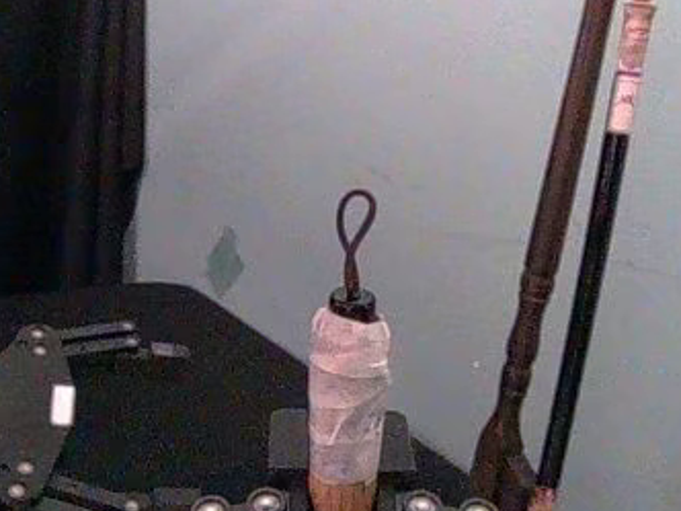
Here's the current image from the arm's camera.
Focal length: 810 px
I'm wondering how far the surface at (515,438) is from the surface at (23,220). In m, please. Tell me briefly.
Roughly 0.746m.
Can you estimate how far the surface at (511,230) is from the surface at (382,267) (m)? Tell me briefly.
I get 0.132m.
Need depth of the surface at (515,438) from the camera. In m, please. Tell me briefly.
Its depth is about 0.341m.
